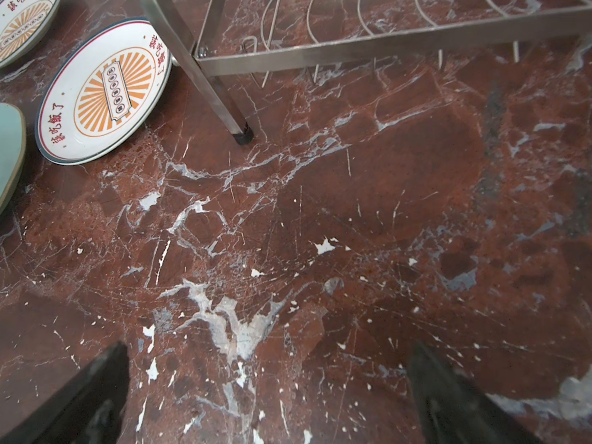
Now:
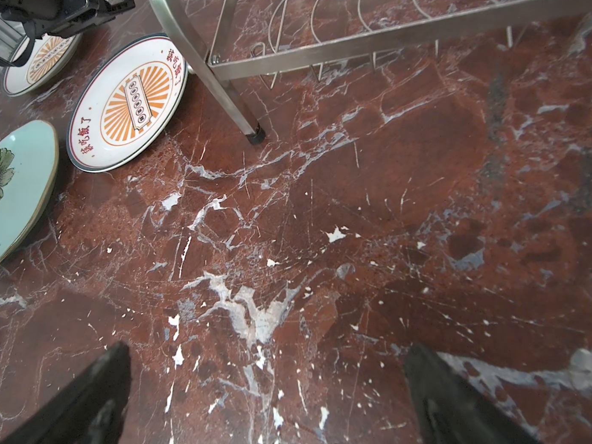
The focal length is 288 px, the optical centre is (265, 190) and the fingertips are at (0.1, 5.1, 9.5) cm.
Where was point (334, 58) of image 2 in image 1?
[331, 61]
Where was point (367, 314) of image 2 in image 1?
[355, 332]
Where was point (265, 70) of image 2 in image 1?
[256, 68]
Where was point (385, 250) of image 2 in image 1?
[375, 265]
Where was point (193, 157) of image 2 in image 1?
[175, 154]
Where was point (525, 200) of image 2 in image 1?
[519, 221]
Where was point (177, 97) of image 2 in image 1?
[159, 88]
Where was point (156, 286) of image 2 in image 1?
[130, 292]
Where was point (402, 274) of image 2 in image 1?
[393, 292]
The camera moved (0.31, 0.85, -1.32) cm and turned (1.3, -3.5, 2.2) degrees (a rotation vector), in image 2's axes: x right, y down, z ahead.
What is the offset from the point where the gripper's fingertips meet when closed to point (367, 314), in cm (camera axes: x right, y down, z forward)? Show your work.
In image 1: (355, 332)
Lens distortion: small
With the camera's turn undone = (355, 332) rotated by (-1.3, 3.5, -2.2) degrees = (382, 339)
Shift in y = 339 − 314 = 25 px
Pixels from centre = 339 − 190 = 149 px
Depth = (focal length × move down − pixels from centre × move ahead) ÷ shift = (288 × 0.85 − 149 × (-1.32)) ÷ 25 = (244.8 − (-196.68)) ÷ 25 = 441.48 ÷ 25 = 17.7 cm
Right of the camera ≈ 6.3 cm
Down from the camera ≈ 7.1 cm
Offset = (right, down, depth) − fingertips = (6.3, 7.1, 17.7) − (0.1, 5.1, 9.5) = (6.2, 2.0, 8.2) cm
Between the fingers? no
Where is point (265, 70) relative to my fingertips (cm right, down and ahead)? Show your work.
In image 1: (256, 68)
Lens distortion: small
With the camera's turn undone = (256, 68) rotated by (-1.3, 3.5, -2.2) degrees = (269, 76)
Shift in y = 76 − 70 = 6 px, too small to triangulate
Estimated depth ≈ 17.6 cm
Right of the camera ≈ 0.0 cm
Down from the camera ≈ -6.9 cm
Offset = (right, down, depth) − fingertips = (0.0, -6.9, 17.6) − (0.1, 5.1, 9.5) = (-0.1, -12.0, 8.1) cm
Between the fingers? no
